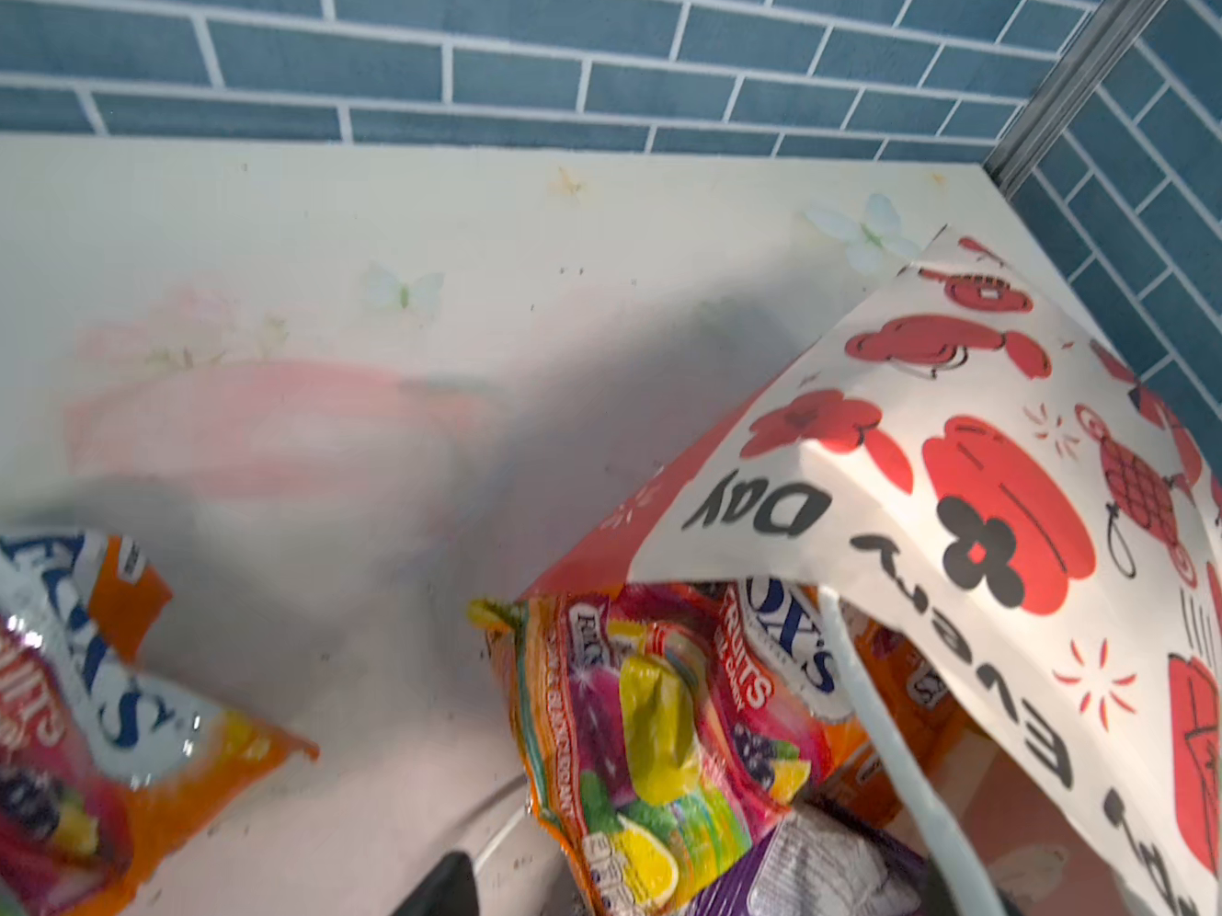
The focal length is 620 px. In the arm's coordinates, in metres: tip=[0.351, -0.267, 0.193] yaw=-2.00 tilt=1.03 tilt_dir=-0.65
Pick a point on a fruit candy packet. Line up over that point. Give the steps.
Fruit candy packet: pixel (32, 769)
Where the gripper would land: (531, 895)
Error right in the picture ≈ -0.156 m
Error up in the picture ≈ 0.032 m
Picture right, in the arm's axes = (cos(yaw), sin(yaw)) = (cos(-2.00), sin(-2.00)) = (-0.416, -0.909)
Picture up, in the arm's axes = (-sin(yaw), cos(yaw)) = (0.909, -0.416)
Move = error right × picture right + error up × picture up = -0.156 × (-0.416, -0.909) + 0.032 × (0.909, -0.416) = (0.094, 0.128) m
Target = tip + move = (0.351, -0.267) + (0.094, 0.128) = (0.445, -0.139) m
Distance to move = √(0.094² + 0.128²) = 0.159 m
Lined up to begin with (within 0.02 m)? 0.159 ≥ 0.02, so no
